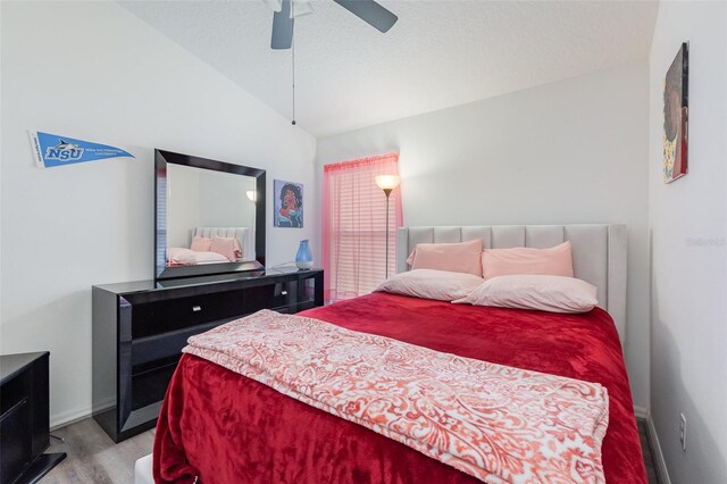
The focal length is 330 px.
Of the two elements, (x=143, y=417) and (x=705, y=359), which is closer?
(x=705, y=359)

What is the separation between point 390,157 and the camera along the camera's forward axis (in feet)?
10.8

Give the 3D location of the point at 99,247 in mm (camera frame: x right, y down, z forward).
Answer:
(-1811, 35, 2248)

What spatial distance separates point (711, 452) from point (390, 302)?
1.47 meters

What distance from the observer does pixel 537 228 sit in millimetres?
2465

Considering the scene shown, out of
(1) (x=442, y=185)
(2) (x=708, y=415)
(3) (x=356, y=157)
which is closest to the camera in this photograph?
(2) (x=708, y=415)

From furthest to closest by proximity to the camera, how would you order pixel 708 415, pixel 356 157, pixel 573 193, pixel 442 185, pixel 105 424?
pixel 356 157 > pixel 442 185 > pixel 573 193 > pixel 105 424 > pixel 708 415

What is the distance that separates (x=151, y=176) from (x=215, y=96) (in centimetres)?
95

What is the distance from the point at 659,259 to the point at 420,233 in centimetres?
163

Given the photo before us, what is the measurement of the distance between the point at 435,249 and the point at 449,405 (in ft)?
6.72

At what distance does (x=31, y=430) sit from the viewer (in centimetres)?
166

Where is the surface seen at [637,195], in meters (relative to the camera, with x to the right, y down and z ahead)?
(1.86, -0.31, 2.22)

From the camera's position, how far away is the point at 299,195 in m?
3.77

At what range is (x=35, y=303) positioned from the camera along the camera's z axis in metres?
1.99

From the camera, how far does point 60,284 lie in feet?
6.81

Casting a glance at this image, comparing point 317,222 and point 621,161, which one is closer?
point 621,161

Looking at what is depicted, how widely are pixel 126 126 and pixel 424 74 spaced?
226cm

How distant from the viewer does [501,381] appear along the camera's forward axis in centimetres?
89

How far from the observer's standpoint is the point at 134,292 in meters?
2.00

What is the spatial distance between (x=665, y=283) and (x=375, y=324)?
5.01 feet

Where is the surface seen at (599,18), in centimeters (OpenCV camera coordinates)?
(136, -129, 189)

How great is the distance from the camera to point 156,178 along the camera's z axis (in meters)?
2.48
